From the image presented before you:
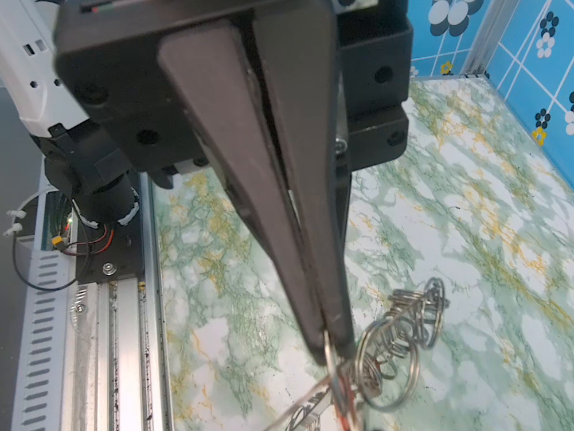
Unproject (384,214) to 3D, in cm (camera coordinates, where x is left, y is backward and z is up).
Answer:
(-15.6, -57.9, 0.0)

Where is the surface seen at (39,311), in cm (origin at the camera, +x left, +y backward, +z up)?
(26.3, -47.1, -10.0)

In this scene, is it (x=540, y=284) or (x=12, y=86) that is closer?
(x=12, y=86)

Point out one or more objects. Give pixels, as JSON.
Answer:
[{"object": "small wire ring", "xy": [340, 396]}]

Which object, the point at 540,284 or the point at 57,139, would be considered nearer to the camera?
the point at 57,139

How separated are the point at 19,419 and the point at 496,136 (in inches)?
31.48

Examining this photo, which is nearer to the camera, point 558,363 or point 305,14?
point 305,14

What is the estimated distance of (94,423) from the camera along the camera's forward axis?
405 millimetres

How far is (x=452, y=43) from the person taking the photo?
2.767 feet

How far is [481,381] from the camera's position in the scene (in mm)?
433

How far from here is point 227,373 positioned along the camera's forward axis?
43.5cm

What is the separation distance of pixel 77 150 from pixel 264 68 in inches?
15.31

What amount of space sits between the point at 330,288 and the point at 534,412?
0.48 metres

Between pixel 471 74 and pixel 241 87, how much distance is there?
0.96 m

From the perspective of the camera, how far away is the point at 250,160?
92 millimetres

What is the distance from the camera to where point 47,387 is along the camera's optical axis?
16.77 inches

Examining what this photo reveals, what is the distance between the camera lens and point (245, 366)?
1.443 ft

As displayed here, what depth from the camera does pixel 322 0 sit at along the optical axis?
10.0 cm
